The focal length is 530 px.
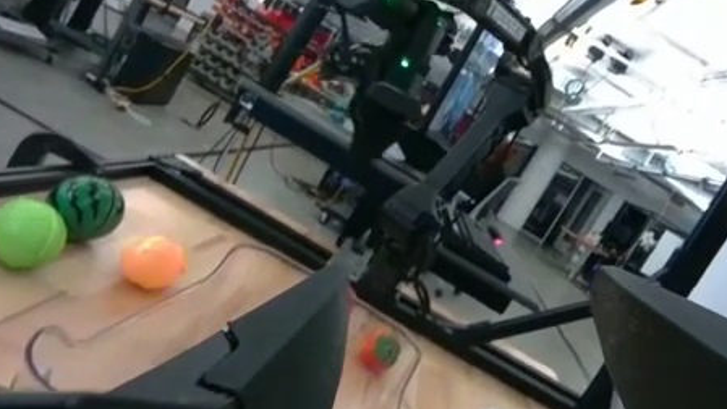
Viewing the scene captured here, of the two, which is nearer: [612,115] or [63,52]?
[63,52]

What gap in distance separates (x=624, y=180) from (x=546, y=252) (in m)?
0.890

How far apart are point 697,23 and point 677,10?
0.584 feet

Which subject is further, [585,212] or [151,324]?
[585,212]

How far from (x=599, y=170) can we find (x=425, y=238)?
13.002ft

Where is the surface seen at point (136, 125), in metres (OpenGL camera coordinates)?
(-1.281, 0.455, -3.148)

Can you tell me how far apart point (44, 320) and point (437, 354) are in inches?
15.55

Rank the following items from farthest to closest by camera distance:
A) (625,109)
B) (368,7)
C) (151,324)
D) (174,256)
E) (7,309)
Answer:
(625,109), (368,7), (174,256), (151,324), (7,309)

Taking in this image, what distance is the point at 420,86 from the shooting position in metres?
0.561

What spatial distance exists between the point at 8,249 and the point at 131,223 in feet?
0.433

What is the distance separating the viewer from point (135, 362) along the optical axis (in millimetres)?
342

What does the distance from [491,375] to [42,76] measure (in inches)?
127.99

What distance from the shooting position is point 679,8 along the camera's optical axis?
12.185 ft

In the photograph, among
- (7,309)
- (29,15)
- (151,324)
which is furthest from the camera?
(29,15)

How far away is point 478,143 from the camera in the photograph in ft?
2.147

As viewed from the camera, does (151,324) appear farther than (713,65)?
No

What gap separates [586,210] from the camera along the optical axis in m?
4.012

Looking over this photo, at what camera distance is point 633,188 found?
4048mm

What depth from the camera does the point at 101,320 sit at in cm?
36.2

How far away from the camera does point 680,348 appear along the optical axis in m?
0.071

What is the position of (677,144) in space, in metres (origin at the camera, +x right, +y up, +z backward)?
(2.541, 0.484, -3.953)

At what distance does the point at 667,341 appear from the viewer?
74 mm

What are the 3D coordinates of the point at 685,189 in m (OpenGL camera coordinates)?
(2.583, 0.115, -3.914)
